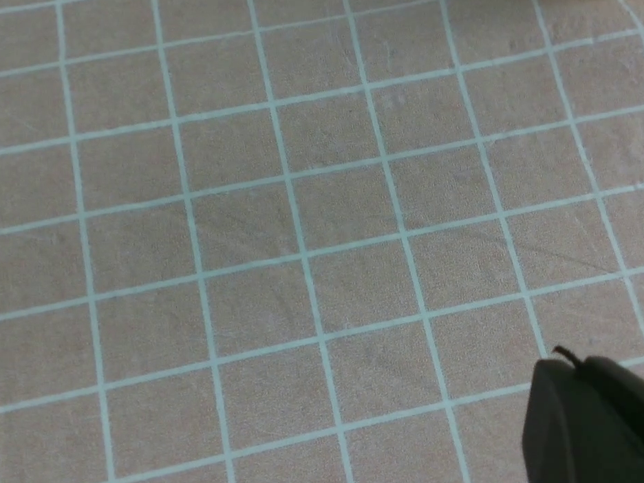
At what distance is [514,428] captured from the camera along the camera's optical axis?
0.268 m

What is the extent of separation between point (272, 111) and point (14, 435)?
0.610 feet

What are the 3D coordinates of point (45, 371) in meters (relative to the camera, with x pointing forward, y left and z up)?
(0.272, 0.120, -0.057)

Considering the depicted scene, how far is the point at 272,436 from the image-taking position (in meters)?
0.265

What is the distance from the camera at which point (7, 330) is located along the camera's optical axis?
277 mm

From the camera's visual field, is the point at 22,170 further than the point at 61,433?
Yes

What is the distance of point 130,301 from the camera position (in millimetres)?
281

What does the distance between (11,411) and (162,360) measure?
6.6 centimetres

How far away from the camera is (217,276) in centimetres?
28.5

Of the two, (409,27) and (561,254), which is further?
(409,27)

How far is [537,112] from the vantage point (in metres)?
0.312

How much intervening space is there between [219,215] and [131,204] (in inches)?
1.64

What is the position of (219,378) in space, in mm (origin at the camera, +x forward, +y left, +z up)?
(272, 45, -60)

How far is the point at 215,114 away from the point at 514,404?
0.196 meters

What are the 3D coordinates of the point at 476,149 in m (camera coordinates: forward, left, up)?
(0.306, -0.076, 0.045)

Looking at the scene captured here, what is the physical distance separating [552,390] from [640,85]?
0.270 metres

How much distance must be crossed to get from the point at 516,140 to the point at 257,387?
173 millimetres

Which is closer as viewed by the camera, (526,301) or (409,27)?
(526,301)

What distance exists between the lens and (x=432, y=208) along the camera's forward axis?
29.7cm

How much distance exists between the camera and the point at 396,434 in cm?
26.6

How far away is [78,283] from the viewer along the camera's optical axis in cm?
28.3
